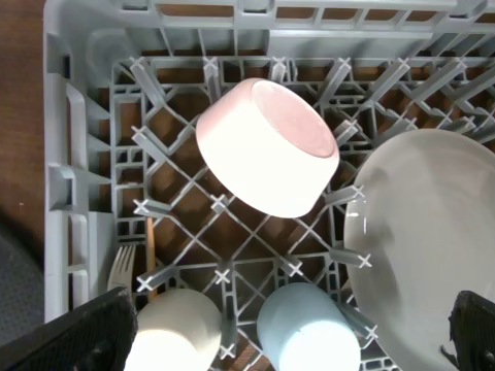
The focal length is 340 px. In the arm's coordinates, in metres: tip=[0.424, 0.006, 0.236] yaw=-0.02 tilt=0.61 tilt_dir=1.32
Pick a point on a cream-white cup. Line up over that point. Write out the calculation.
Cream-white cup: pixel (267, 144)
Where the gripper would land: (255, 259)
Error right in the image ≈ 0.001 m
Error up in the image ≈ 0.083 m
Image right, in the arm's axes = (cos(yaw), sin(yaw)) = (cos(-0.02), sin(-0.02)) = (1.000, -0.020)
Image up, in the arm's axes = (-sin(yaw), cos(yaw)) = (0.020, 1.000)
Move = error right · image right + error up · image up = 0.001 · (1.000, -0.020) + 0.083 · (0.020, 1.000) = (0.003, 0.083) m
Goal = tip + move = (0.424, 0.006) + (0.003, 0.083) = (0.427, 0.089) m
Distance to move = √(0.003² + 0.083²) = 0.083 m
Already lined up (within 0.02 m)? 0.083 ≥ 0.02, so no
